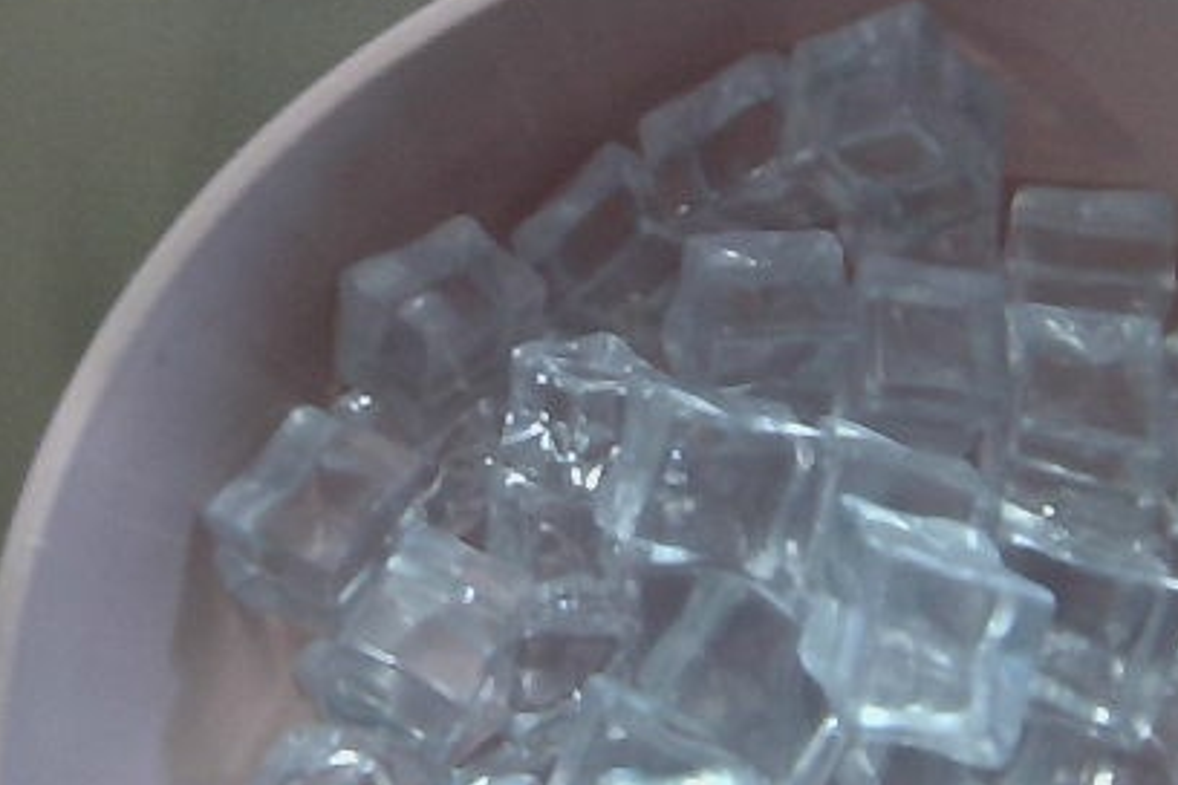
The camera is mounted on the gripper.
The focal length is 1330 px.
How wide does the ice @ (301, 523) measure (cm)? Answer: I'd put it at 2.9 cm.
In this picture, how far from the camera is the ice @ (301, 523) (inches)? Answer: That's 7.4 in.
